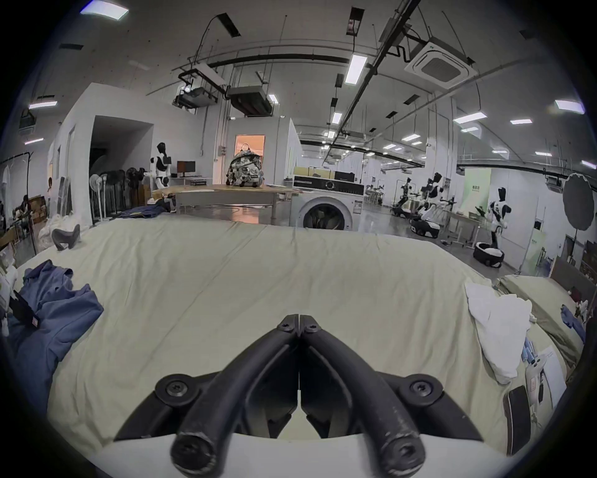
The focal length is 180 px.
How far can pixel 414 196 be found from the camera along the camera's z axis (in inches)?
223.45

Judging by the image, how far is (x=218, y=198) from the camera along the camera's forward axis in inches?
39.97

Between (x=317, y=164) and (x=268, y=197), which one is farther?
(x=317, y=164)

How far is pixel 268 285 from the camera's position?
1.331 ft

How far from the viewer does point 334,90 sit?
5.63 m

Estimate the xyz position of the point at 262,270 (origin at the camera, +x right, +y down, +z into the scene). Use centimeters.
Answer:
(-9.6, 8.4, 46.7)

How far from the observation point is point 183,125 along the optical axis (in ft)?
13.55

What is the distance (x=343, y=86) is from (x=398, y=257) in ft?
26.04

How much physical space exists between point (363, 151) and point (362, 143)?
714 mm

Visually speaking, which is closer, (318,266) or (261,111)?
(318,266)

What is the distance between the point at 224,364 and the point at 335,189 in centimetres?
134.1

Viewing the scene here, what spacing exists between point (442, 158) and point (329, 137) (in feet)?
16.22

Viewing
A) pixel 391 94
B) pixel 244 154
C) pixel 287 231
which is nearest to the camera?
pixel 287 231

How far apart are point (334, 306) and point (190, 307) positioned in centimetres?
29.7

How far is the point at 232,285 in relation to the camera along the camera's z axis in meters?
0.39

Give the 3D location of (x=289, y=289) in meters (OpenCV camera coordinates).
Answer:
(-0.022, 0.117, 0.400)

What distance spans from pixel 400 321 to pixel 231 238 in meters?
0.62

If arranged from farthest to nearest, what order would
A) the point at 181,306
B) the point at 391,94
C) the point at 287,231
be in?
the point at 391,94, the point at 287,231, the point at 181,306

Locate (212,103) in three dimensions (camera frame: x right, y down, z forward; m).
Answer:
(-2.895, -4.597, 4.361)

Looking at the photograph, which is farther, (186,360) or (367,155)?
(367,155)

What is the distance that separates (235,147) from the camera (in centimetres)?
579.5

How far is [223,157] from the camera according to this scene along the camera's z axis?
573.5 centimetres

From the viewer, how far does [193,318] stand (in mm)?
270
